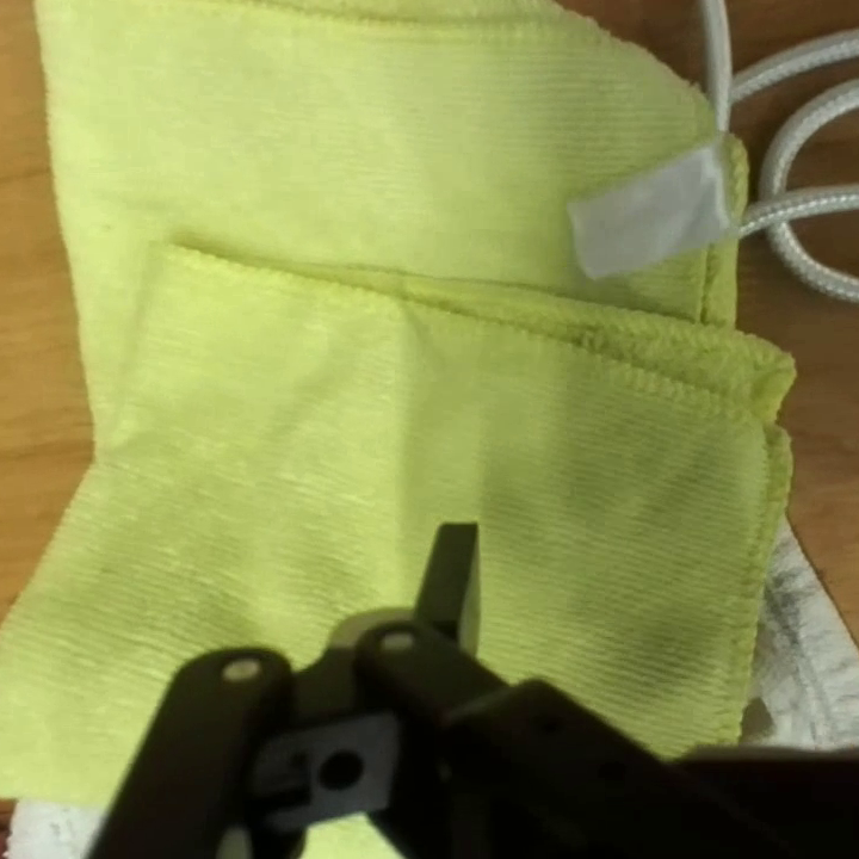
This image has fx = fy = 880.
(1) Give me the longest visible dimension of the white tag.
Solution: 1.3 inches
(2) Teleop here, how wide is the white tag so I can set the jaws?
Solution: 0.7 inches
